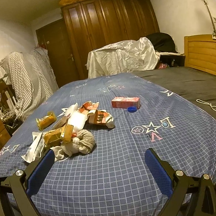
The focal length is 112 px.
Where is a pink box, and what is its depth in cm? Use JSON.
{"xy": [126, 102], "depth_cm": 48.9}
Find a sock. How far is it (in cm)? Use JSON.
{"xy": [81, 142], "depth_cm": 28.9}
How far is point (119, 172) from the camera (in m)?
0.218
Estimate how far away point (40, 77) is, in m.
1.669
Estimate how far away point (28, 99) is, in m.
1.282
